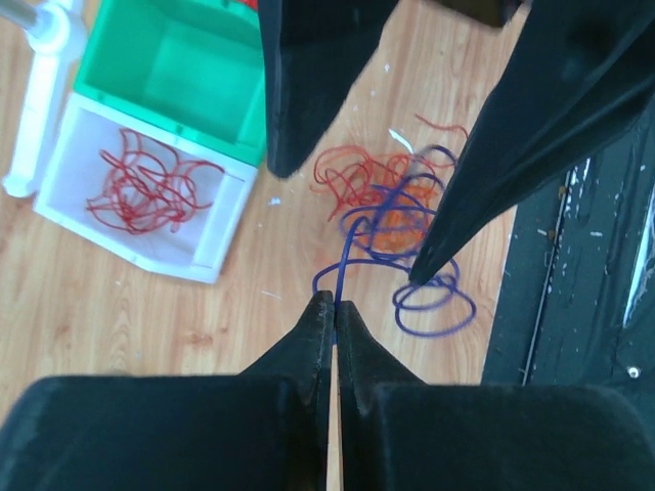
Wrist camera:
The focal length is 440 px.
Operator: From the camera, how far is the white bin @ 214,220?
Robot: 41.5 cm from the camera.
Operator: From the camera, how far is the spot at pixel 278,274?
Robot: 44.4 cm from the camera.
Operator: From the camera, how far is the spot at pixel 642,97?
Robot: 10.8 cm from the camera.
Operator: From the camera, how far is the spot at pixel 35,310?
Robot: 52.8 cm from the camera.
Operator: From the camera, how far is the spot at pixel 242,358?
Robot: 45.6 cm from the camera.
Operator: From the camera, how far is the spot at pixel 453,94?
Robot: 39.6 cm from the camera.
